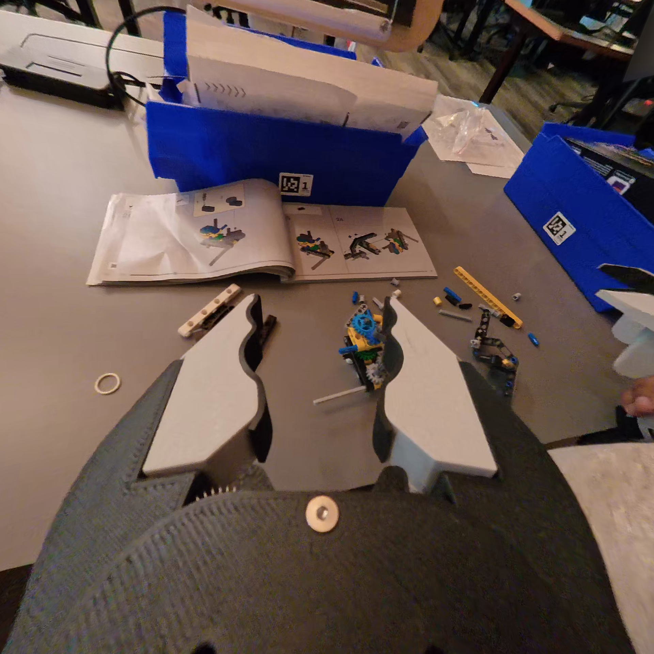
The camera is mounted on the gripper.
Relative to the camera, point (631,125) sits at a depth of 1693 mm.
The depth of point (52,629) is 41 mm.
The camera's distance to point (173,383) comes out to 83 mm.
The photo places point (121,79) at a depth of 384 mm.
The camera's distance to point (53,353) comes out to 216 mm.
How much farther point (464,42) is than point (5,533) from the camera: 3324 mm.
